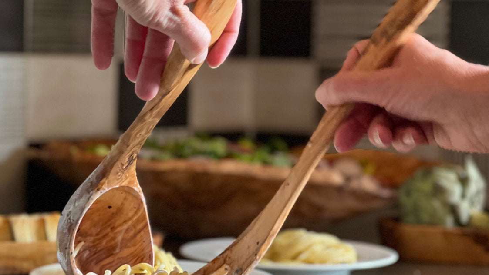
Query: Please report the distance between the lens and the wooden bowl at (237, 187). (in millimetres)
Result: 1558
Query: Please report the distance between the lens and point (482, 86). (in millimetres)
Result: 945
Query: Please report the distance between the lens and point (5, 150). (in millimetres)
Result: 1840
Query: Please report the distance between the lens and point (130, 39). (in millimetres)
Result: 1099
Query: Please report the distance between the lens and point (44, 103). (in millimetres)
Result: 1912
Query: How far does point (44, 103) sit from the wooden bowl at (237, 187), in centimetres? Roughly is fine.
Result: 49
